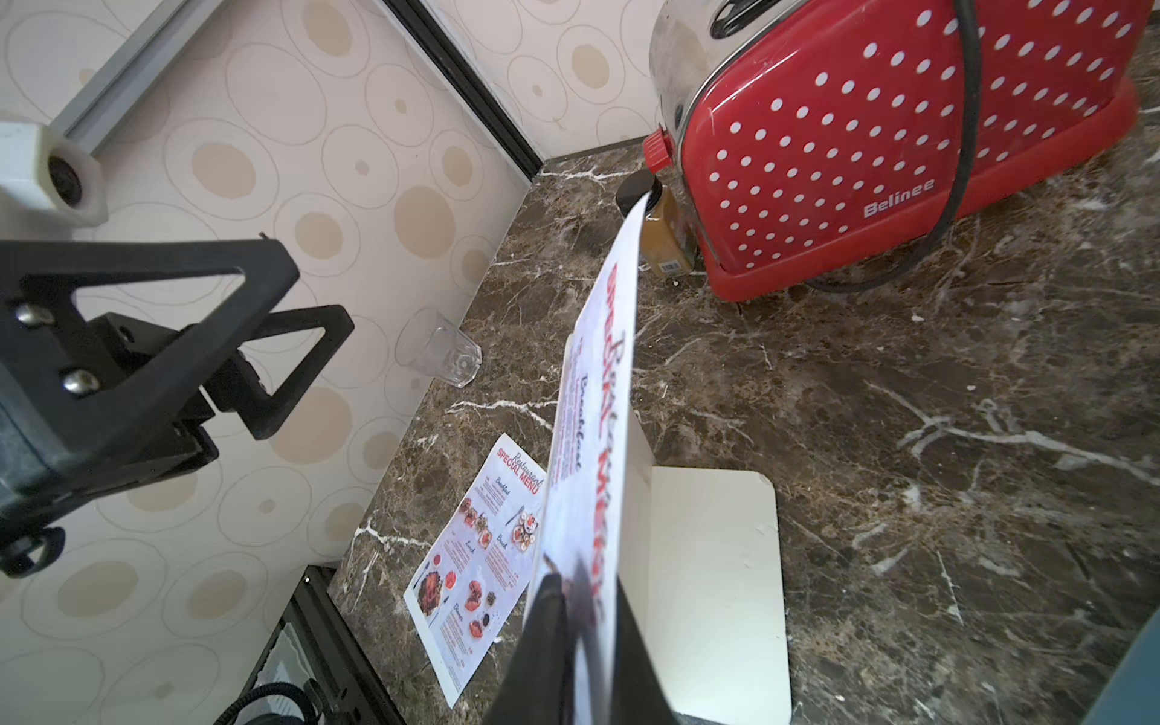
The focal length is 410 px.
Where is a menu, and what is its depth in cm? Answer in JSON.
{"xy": [469, 582], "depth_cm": 42.5}
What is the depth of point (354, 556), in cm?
55.9
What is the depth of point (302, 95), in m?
0.53
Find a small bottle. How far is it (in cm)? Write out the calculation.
Position in the image: (666, 232)
Opposite edges: (633, 173), (683, 274)
Span in the image = sqrt((683 - 633)^2 + (274 - 173)^2) = 113 px
True span: about 10.9 cm
Distance = focal length * true span / span in the image = 410 * 10.9 / 113 = 39.5 cm
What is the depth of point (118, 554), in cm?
46.1
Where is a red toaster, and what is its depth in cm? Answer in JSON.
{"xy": [811, 134], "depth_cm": 25.1}
